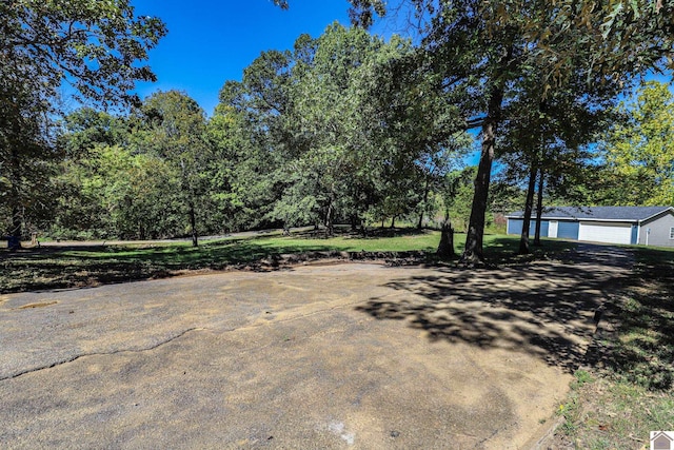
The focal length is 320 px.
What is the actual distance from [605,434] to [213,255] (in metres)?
13.4

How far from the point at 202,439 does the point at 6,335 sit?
137 inches

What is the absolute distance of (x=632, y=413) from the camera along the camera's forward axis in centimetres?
241

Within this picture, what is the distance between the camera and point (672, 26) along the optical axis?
277 centimetres

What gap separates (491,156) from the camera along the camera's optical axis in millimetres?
10344

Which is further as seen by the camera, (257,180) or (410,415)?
(257,180)

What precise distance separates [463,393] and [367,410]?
94cm

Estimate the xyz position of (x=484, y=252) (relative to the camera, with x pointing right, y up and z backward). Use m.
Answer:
(7.10, -1.31, -15.40)

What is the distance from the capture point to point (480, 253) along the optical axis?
10609 mm

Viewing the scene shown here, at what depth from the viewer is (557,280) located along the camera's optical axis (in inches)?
297

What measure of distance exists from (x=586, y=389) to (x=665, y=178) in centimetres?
3459

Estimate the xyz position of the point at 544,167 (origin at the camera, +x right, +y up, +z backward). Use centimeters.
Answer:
(746, 208, -1152)

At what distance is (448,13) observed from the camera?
23.8 feet

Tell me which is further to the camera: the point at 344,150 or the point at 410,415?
the point at 344,150

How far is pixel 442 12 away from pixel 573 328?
6.93 m

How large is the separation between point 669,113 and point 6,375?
3671cm

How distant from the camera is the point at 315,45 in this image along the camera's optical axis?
25.1 m

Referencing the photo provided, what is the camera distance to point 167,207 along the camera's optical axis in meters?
18.3

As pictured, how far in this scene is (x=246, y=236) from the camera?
27.5 metres

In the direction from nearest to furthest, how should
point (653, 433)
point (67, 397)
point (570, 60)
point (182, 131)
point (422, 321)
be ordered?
point (653, 433) → point (67, 397) → point (570, 60) → point (422, 321) → point (182, 131)

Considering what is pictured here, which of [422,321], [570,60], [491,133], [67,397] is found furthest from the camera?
[491,133]

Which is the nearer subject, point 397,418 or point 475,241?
point 397,418

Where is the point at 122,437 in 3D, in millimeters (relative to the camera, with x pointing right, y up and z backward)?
(-1500, -1489, -2246)
